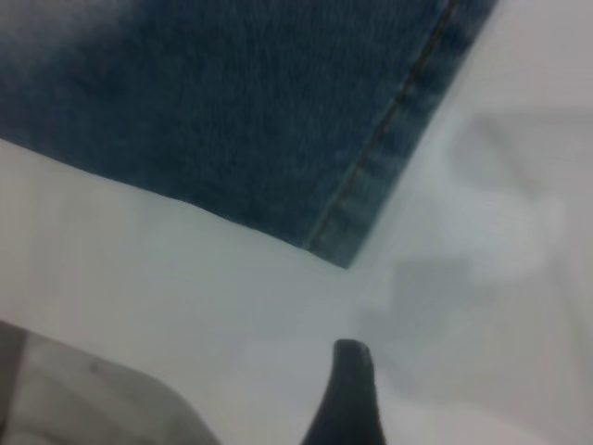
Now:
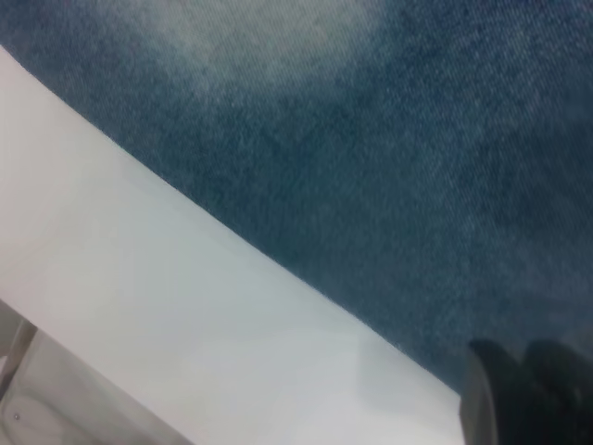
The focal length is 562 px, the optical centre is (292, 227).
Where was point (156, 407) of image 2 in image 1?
[86, 340]
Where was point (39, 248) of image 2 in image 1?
out of view
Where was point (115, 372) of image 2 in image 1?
[43, 321]
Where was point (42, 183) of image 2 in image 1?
out of view
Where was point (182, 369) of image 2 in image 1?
[98, 298]
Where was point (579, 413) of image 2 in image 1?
on the gripper
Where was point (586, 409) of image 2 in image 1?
on the gripper
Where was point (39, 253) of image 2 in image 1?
out of view
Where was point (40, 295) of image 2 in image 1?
out of view
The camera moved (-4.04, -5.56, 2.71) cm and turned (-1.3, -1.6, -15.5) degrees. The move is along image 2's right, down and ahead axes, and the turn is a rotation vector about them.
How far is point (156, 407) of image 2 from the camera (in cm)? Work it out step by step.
Same point in image 1: (86, 340)
Lens distortion: small
With the camera's turn undone = (86, 340) rotated by (1.3, 1.6, 15.5) degrees = (83, 270)
Shift in y = 270 - 407 = -137 px
Pixels from centre = 270 - 227 = 43 px
Depth = (focal length * move down - pixels from centre * move ahead) / shift = (562 * (-5.56) - 43 * 2.71) / (-137) = (-3124.72 - 116.53) / (-137) = -3241.25 / (-137) = 23.7 cm
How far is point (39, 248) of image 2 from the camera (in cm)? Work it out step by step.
Same point in image 1: out of view, so can't triangulate
Estimated depth ~ 25.0 cm
